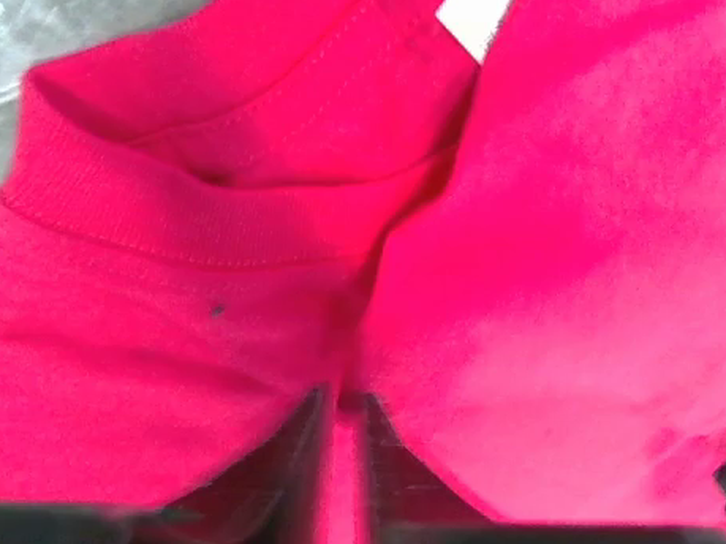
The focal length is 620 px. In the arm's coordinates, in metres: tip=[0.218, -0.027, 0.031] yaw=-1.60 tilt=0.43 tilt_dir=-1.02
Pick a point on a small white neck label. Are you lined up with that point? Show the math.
Small white neck label: at (473, 10)
Spot straight below the gripper: (327, 369)
Error right in the picture ≈ 0.034 m
Error up in the picture ≈ 0.082 m
Picture right, in the arm's axes = (cos(yaw), sin(yaw)) = (cos(-1.60), sin(-1.60)) = (-0.029, -1.000)
Picture up, in the arm's axes = (-sin(yaw), cos(yaw)) = (1.000, -0.029)
Move = error right × picture right + error up × picture up = 0.034 × (-0.029, -1.000) + 0.082 × (1.000, -0.029) = (0.081, -0.036) m
Target = tip + move = (0.218, -0.027) + (0.081, -0.036) = (0.299, -0.063) m
Length of the move = √(0.081² + (-0.036)²) = 0.089 m
Lined up (within 0.02 m)? 0.089 ≥ 0.02, so no
